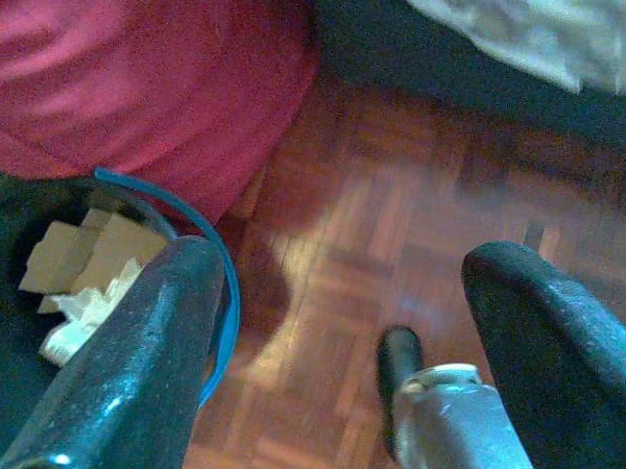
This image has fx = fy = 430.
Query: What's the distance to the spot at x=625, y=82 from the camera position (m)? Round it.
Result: Around 0.45 meters.
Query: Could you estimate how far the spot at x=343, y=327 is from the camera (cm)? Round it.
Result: Around 67 centimeters.
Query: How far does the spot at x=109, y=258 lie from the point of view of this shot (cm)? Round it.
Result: Around 59 centimeters.
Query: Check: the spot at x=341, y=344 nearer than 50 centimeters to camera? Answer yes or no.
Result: No.
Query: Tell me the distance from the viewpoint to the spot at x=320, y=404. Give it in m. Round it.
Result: Around 0.67 meters.
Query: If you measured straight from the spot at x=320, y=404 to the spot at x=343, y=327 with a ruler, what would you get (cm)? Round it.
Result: Around 13 centimeters.
